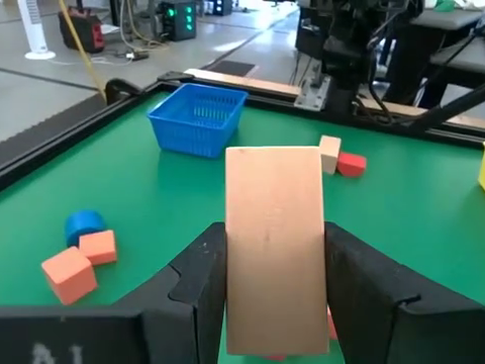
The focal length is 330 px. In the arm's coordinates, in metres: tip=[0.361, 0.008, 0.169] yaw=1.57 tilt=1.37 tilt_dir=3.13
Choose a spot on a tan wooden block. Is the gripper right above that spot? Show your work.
Tan wooden block: at (275, 243)
Spot straight below the gripper: (271, 242)
Offset right in the image ≈ 0.000 m
Offset up in the image ≈ -0.009 m
Image right, in the arm's axes = (cos(yaw), sin(yaw)) = (cos(1.57), sin(1.57)) = (0.001, 1.000)
Image up, in the arm's axes = (-sin(yaw), cos(yaw)) = (-1.000, 0.001)
Move = offset right × image right + offset up × image up = 0.000 × (0.001, 1.000) + (-0.009) × (-1.000, 0.001) = (0.009, 0.000) m
New position = tip + move = (0.361, 0.008) + (0.009, 0.000) = (0.370, 0.008) m
Length of the move = √(0.009² + 0.000²) = 0.009 m
Lined up (within 0.02 m)? 0.009 < 0.02, so yes
